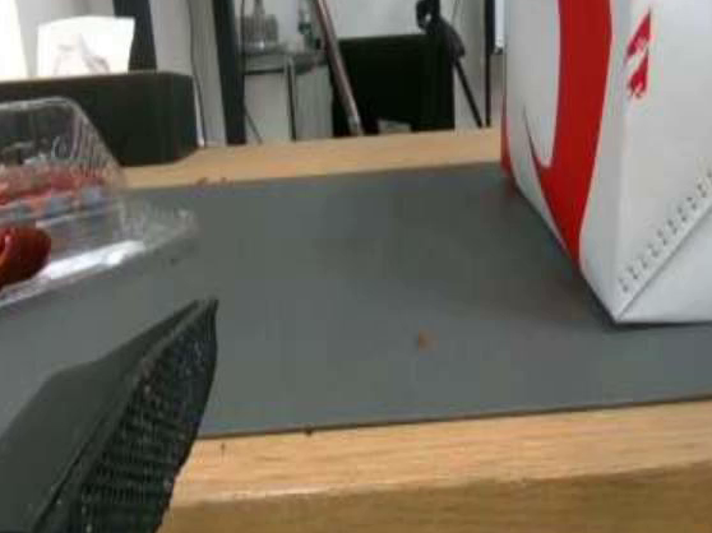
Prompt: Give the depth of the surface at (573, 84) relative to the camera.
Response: From the viewpoint of this photo, the surface at (573, 84) is 0.260 metres away.

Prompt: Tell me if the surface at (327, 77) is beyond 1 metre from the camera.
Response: yep

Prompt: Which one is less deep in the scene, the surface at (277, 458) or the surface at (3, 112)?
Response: Between the surface at (277, 458) and the surface at (3, 112), the one closer to the camera is the surface at (277, 458).

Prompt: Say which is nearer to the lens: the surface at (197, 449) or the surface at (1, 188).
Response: Out of the surface at (197, 449) and the surface at (1, 188), closest to the camera is the surface at (197, 449).

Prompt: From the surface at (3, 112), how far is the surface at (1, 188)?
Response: The 3D distance between the surface at (3, 112) and the surface at (1, 188) comes to 0.051 metres.

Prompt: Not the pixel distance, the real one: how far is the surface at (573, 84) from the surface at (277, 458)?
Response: Taking depth into account, the surface at (573, 84) and the surface at (277, 458) are 0.170 metres apart.

